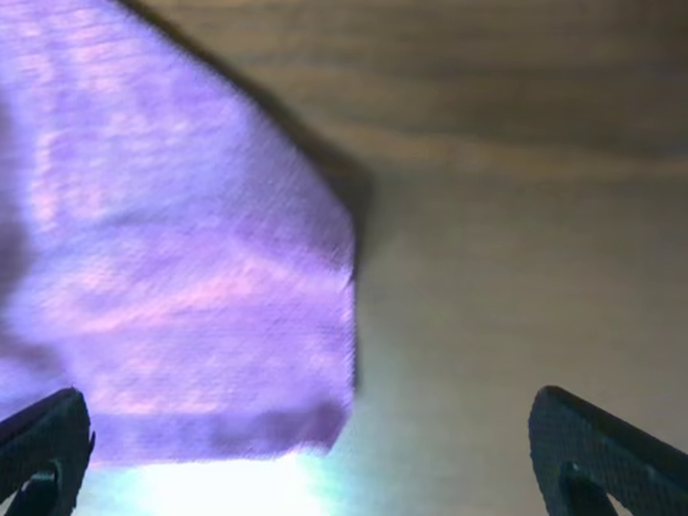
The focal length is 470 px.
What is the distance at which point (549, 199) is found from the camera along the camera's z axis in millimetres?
208

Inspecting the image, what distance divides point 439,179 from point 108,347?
178 mm

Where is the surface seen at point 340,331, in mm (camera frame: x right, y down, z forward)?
(-2, 34, 215)

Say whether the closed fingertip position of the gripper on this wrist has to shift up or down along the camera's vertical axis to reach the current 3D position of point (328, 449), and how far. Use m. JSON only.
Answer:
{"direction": "down", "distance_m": 0.056}

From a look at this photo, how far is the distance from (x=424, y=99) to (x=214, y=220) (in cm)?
11.1

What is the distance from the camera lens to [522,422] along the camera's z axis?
213 millimetres

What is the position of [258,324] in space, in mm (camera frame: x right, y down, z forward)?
(-41, 32, 218)

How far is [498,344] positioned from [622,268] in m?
0.061

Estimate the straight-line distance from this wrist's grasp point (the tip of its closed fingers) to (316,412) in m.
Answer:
0.128

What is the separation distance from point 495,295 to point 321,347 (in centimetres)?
8.1

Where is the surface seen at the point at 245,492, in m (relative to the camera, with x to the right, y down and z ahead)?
(-0.048, 0.114, 0.223)

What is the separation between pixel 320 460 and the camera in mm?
220

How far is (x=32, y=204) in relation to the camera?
0.731 feet

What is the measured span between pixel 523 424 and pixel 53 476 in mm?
190

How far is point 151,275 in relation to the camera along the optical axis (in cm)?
21.9

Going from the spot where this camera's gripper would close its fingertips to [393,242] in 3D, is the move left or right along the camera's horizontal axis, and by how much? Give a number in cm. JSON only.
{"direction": "right", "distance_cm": 3.1}

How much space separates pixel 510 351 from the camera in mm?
212

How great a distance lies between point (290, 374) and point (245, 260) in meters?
0.058

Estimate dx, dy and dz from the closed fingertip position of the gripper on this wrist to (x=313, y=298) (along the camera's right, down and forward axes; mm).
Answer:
(-6, -16, 121)

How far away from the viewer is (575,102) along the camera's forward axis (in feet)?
0.675

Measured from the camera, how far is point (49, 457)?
0.080 m

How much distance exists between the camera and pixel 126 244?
22.0cm
